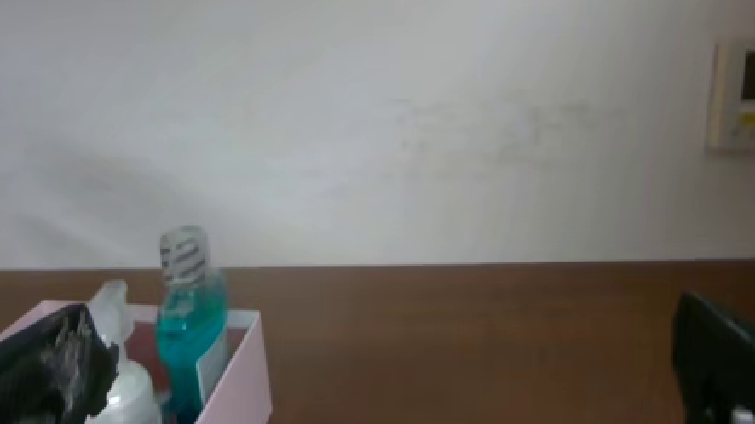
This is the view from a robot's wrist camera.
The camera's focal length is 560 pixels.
Along the approach direction, how far is the bottle near (191, 336) past the fingertips? (in cm) Round it. -> 20 centimeters
Which direction, up or down in its own view, must the hand go to point right at the bottle near (191, 336)? -> down
Camera view: the bottle near (191, 336) left or right of the gripper? -> left
